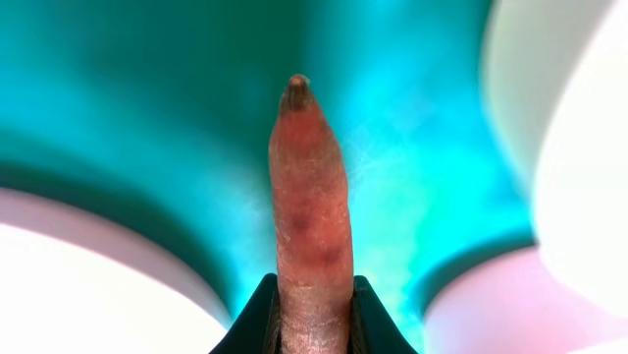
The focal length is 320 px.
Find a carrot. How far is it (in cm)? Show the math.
Location: (308, 175)
Endpoints: (274, 217), (348, 212)
Apparent size = √((348 - 274)² + (217 - 212)²) = 74 px
Real size ≈ 1.8 cm
Distance from the camera = focal length · real size / apparent size = 320 · 1.8 / 74 = 7.8 cm
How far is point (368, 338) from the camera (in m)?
0.061
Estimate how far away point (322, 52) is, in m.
0.085
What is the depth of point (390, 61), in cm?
8.7
